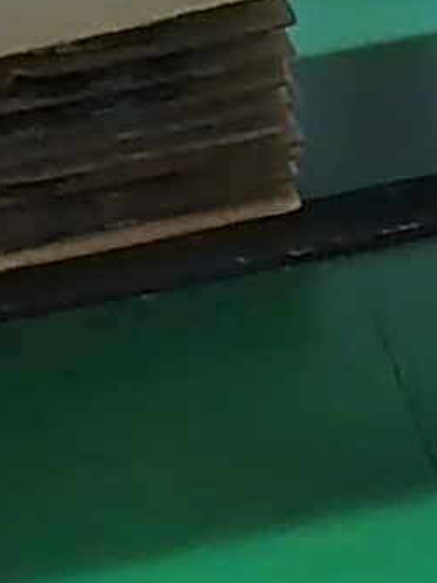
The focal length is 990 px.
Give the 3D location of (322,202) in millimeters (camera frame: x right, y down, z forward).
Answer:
(58, -48, 548)

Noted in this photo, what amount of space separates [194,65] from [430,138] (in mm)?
307

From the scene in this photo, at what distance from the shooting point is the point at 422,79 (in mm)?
747

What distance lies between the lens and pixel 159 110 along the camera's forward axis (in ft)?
1.691

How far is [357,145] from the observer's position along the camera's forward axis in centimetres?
76.2

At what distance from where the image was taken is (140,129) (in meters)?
0.520

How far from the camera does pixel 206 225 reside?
53.8 cm

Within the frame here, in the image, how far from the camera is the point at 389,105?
0.754 m

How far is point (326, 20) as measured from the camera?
0.903m

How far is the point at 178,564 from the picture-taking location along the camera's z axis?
0.418m

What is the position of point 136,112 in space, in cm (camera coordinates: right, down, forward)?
(-4.0, -8.8, 51.3)

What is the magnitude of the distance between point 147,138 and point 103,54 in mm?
53

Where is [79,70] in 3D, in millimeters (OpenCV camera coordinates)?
(-64, -102, 488)

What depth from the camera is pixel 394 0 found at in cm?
90.0

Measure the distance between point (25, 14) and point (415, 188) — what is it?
219 millimetres

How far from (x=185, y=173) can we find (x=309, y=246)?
0.250ft
